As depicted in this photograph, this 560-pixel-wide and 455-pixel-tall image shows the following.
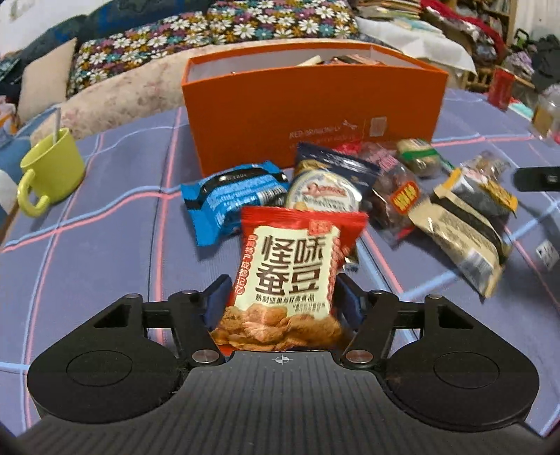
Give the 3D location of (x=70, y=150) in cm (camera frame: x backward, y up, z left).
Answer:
(-24.8, 9.1, 28.4)

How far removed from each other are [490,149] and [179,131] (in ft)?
1.552

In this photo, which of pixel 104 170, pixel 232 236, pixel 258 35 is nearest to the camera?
pixel 232 236

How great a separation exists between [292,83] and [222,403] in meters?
0.218

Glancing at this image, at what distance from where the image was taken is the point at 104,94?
2.072 feet

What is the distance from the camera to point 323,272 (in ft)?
0.436

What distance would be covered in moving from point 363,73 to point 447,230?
155 mm

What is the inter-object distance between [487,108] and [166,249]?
68.8 cm

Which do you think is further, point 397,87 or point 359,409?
point 397,87

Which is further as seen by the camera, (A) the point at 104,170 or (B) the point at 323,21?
(B) the point at 323,21

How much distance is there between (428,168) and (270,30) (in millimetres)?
1132

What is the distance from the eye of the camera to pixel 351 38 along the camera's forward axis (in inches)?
42.57

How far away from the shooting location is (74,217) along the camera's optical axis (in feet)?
0.748

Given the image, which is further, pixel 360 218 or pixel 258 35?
pixel 258 35

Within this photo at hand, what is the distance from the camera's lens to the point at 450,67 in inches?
33.86

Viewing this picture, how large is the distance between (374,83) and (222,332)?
0.240 meters

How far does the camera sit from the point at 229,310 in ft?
0.406

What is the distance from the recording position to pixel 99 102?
23.77 inches

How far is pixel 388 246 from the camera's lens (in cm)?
18.9

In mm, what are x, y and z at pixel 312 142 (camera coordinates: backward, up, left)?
(-246, 75, -25)

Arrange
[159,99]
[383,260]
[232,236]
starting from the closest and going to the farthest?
[383,260] → [232,236] → [159,99]

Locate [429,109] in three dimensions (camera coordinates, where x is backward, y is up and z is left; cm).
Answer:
(-25.4, 13.0, -17.0)

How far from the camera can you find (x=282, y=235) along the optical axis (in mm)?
149
